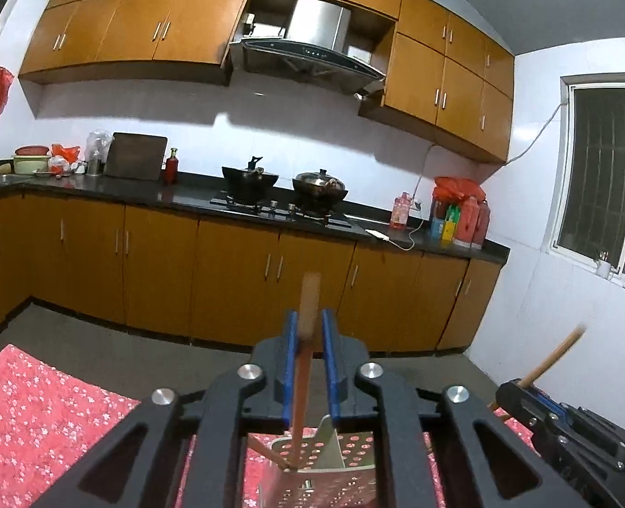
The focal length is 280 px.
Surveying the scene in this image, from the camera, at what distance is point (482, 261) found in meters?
1.599

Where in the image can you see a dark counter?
(191, 192)

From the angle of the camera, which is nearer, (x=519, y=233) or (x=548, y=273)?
(x=548, y=273)

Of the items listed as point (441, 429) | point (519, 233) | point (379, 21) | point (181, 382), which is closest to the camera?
point (441, 429)

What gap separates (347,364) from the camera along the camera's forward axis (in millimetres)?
84

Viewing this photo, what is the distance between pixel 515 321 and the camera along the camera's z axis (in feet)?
4.859

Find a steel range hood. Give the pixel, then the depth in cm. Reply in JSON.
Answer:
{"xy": [310, 54], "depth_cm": 117.7}

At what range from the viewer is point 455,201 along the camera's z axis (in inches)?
71.77

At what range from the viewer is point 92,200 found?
1031 mm

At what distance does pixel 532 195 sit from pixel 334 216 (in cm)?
138.0

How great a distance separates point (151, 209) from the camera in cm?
111.9

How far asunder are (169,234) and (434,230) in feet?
5.557

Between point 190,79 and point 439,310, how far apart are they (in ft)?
6.985

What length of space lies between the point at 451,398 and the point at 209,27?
1697 mm

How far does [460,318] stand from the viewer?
1.695 meters

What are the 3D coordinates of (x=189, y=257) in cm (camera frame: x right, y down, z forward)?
(-56.9, 2.0, 122.4)

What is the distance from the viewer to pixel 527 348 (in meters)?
1.329

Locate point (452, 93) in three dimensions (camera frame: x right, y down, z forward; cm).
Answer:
(90.5, -102.3, 144.2)

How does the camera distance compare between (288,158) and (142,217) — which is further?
(288,158)
